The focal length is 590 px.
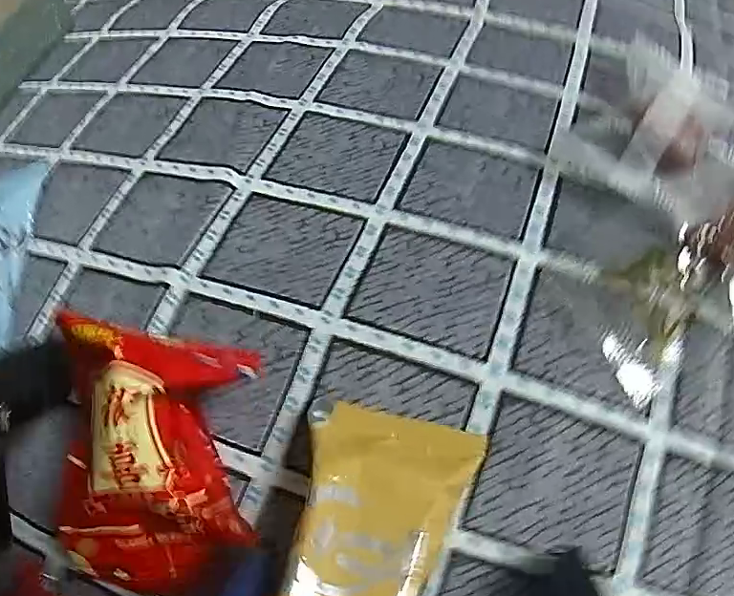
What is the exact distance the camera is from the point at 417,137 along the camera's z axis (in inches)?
7.25

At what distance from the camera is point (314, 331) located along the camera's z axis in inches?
5.76

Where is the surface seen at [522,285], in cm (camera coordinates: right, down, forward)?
(4.0, -0.4, 15.1)

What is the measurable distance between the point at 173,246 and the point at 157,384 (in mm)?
57

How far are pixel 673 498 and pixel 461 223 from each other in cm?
9.2

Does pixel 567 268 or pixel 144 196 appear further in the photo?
pixel 144 196

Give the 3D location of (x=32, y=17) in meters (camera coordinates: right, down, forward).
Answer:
(-0.156, -0.139, 0.223)

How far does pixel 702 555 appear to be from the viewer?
0.360ft

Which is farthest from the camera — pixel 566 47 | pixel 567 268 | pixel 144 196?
pixel 566 47

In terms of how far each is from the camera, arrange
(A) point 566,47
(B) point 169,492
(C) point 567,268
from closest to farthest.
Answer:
(B) point 169,492 < (C) point 567,268 < (A) point 566,47

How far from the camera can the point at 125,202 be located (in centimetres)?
17.8

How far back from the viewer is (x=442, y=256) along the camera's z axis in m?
0.158

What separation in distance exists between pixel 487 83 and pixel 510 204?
59 mm

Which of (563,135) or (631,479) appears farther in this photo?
(563,135)

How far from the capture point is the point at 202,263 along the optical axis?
16.2 centimetres

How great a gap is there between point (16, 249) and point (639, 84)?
216 millimetres

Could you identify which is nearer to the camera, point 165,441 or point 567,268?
point 165,441

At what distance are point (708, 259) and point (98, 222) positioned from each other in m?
0.178

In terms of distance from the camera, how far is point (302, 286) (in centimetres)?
15.4

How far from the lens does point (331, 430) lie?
119mm

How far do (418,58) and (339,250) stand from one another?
9.4 centimetres

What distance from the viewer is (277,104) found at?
198mm

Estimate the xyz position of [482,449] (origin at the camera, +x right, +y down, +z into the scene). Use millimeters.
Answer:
(25, 32, 122)
